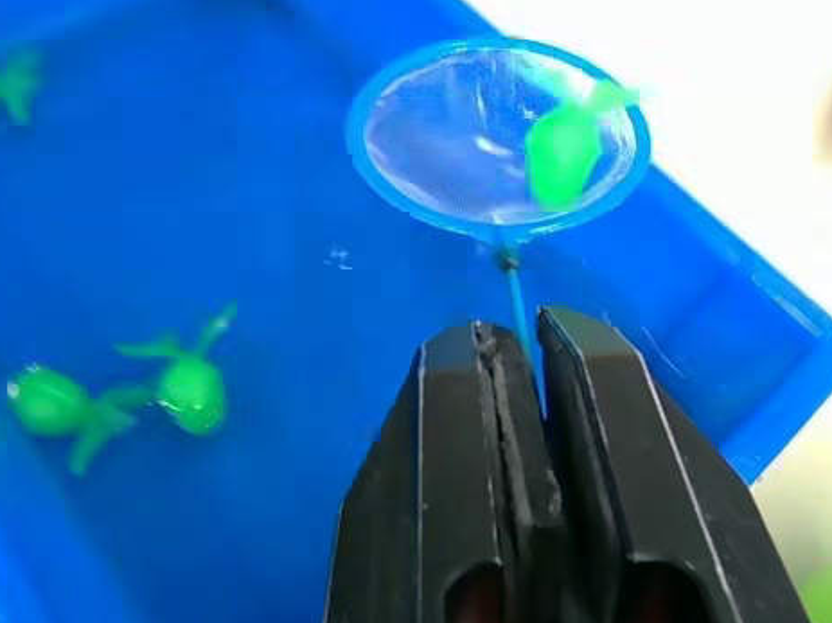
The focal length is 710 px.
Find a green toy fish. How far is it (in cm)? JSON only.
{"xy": [54, 404], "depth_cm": 19.2}
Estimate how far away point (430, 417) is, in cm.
6.8
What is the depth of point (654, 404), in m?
0.069
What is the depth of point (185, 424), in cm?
20.1
